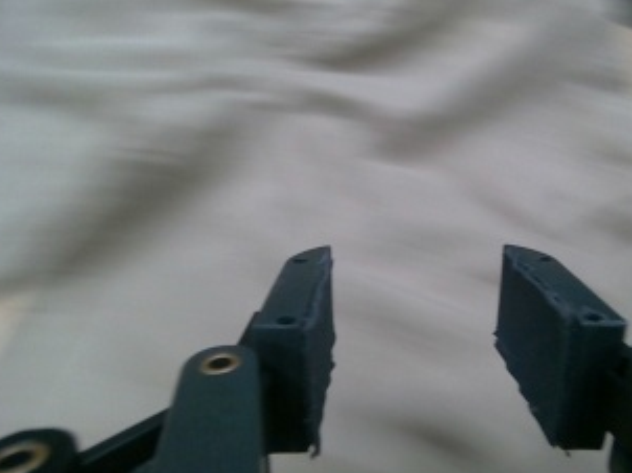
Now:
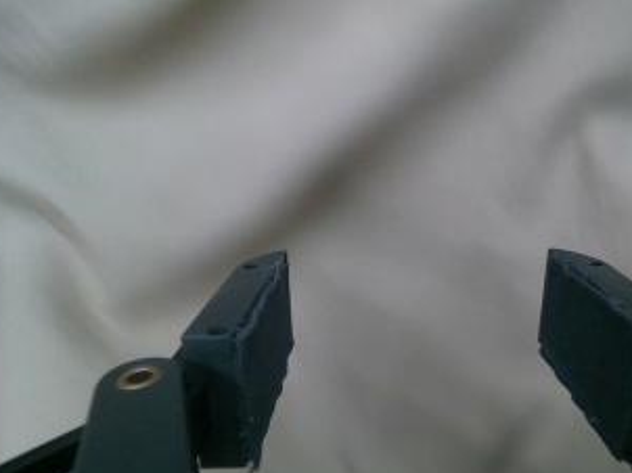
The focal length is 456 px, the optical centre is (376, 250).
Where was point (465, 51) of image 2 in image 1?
[508, 99]
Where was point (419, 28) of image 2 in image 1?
[482, 85]
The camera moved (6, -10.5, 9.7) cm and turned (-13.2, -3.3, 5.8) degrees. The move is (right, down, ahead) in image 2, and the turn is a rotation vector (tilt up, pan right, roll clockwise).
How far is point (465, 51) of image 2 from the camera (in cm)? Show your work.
In image 1: (508, 99)
Lens distortion: small
With the camera's turn undone = (508, 99) rotated by (13.2, 3.3, -5.8) degrees = (531, -51)
Shift in y = -51 − 51 = -102 px
Pixels from centre = -51 − 250 = -301 px
Depth = (focal length × move down − pixels from centre × move ahead) ÷ shift = (456 × (-10.5) − (-301) × 9.7) ÷ (-102) = (-4788 − (-2919.7)) ÷ (-102) = -1868.3 ÷ (-102) = 18.3 cm
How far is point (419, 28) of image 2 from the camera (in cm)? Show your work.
In image 1: (482, 85)
Lens distortion: small
With the camera's turn undone = (482, 85) rotated by (13.2, 3.3, -5.8) degrees = (500, -64)
Shift in y = -64 − 28 = -92 px
Pixels from centre = -64 − 250 = -314 px
Depth = (focal length × move down − pixels from centre × move ahead) ÷ shift = (456 × (-10.5) − (-314) × 9.7) ÷ (-92) = (-4788 − (-3045.8)) ÷ (-92) = -1742.2 ÷ (-92) = 18.9 cm
